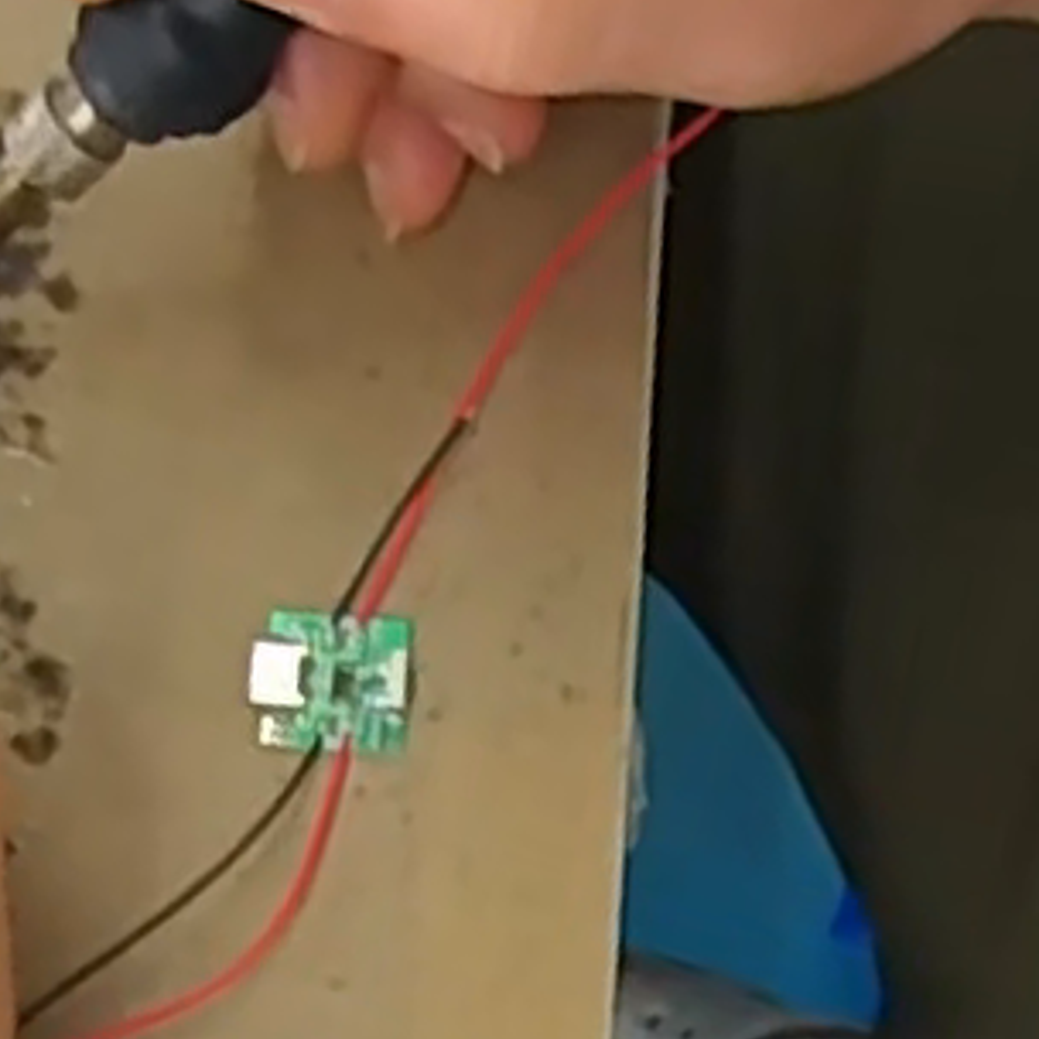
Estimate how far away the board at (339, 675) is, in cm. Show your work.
Endpoints: (245, 683), (414, 683)
Actual span ≈ 2.1 cm
Span in the image = 414 − 245 = 169 px
Focal length ≈ 2080 px
Depth = focal length × actual span / span in the image = 2080 × 2.1 / 169 = 25.8 cm
